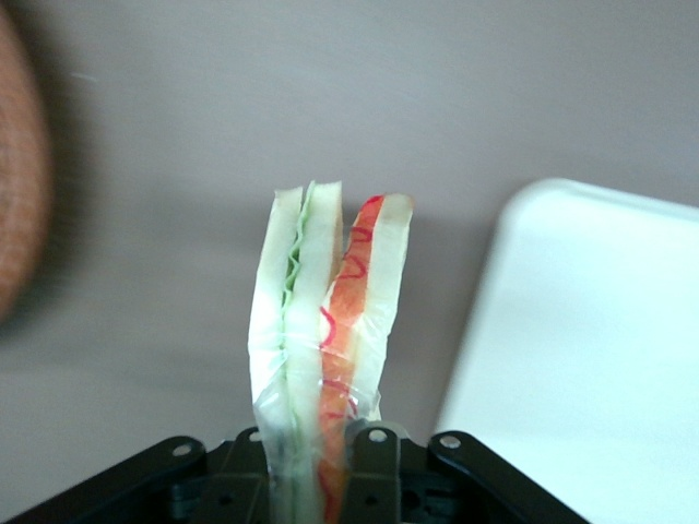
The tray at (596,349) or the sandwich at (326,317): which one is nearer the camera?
The sandwich.
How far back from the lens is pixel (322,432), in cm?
~12.7 centimetres.
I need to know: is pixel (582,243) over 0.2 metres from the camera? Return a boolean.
True
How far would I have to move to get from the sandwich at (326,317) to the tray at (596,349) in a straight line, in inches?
~9.6 inches.
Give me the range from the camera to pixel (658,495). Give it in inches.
~12.9 inches.
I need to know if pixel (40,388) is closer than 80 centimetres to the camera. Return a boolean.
True
